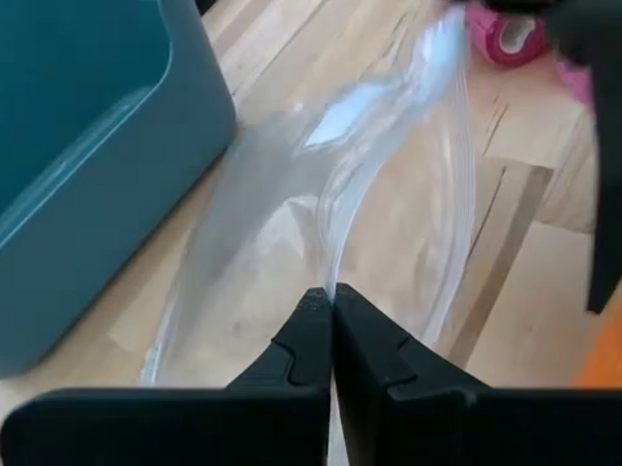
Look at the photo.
Report the point-to-point distance between the teal plastic bin at (13, 170) and pixel (65, 196). Answer in a sentence.
=> It comes to 7.1 inches.
How far away does the teal plastic bin at (13, 170) sit from the point where this was shot? Answer in a sentence.
=> It's about 12.9 inches away.
What's the camera depth reading for pixel (214, 294)? Tell me briefly.
=> About 8.9 inches from the camera.
Please estimate how far pixel (156, 57) lies from pixel (377, 434). Tell me briefly.
=> roughly 13.4 inches
Can you tell if pixel (156, 57) is more than 10 inches away from the camera?
=> yes
how far away is pixel (65, 196) from the camera in this shot
Tell me briefly.
=> Roughly 7.8 inches.
Need depth of pixel (0, 215) from the camera. Tell me briefly.
=> Depth: 12.9 inches.
